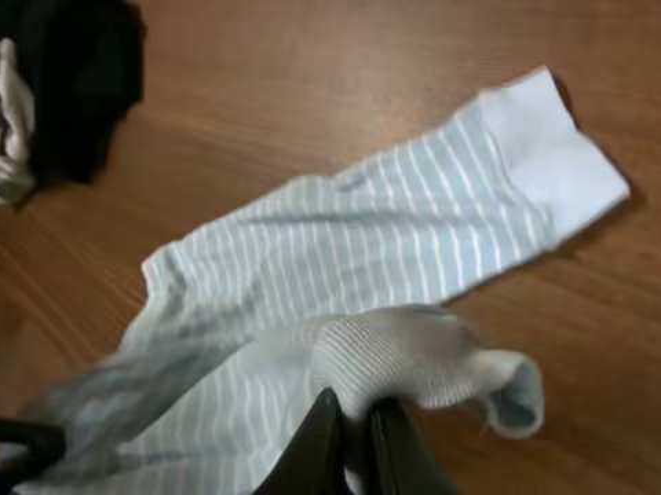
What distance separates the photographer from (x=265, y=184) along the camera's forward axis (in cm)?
29.2

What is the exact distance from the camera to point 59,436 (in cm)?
23.7

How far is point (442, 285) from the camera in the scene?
217mm

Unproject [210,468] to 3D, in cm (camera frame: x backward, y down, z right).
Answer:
(-26.8, 13.0, -7.0)

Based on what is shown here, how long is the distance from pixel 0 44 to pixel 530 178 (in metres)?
0.433

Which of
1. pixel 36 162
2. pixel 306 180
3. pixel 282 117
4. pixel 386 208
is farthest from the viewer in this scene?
pixel 36 162

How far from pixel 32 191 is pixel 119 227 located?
177mm

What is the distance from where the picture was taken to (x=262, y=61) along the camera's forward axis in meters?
0.299

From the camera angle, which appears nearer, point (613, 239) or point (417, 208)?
point (613, 239)

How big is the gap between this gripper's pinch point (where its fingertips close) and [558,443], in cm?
13.6

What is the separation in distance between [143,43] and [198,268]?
0.211m

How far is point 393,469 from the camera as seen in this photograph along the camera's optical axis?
0.060 metres

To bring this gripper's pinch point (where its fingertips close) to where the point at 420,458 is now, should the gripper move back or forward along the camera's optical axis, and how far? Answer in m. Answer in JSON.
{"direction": "back", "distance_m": 0.032}

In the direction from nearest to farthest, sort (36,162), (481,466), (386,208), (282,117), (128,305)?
(481,466), (386,208), (282,117), (128,305), (36,162)

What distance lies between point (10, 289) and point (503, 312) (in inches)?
21.04

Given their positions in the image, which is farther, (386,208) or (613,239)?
(386,208)

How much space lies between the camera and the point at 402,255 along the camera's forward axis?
231 millimetres

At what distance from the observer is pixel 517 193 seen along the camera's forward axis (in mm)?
197

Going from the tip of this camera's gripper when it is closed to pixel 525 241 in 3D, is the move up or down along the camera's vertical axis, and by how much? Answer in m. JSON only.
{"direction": "up", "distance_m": 0.037}

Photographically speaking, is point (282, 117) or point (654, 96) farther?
point (282, 117)

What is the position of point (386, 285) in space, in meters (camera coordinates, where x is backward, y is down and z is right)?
(-0.235, 0.020, 0.030)

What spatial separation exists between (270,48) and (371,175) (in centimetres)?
12.4

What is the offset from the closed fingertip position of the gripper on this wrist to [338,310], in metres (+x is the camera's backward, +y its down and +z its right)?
(-0.156, 0.000, -0.003)

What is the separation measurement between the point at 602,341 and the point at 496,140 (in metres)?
0.099

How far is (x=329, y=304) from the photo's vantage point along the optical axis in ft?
0.834

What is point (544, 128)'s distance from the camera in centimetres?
19.1

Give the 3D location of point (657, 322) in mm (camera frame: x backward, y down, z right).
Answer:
(-164, 29, 128)
